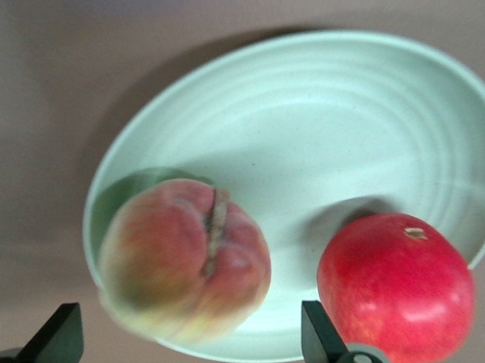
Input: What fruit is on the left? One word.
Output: Peach
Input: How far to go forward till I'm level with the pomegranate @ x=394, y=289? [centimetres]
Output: 0.9 cm
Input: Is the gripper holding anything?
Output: No, the gripper's jaws are open and don't appear to be holding anything.
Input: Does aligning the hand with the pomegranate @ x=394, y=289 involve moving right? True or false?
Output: true
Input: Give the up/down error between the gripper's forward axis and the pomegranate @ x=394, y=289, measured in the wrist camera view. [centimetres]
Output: up: 0.4 cm
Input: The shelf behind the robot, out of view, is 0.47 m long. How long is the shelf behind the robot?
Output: The shelf behind the robot is 0.47 m long.
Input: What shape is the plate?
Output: The plate is round.
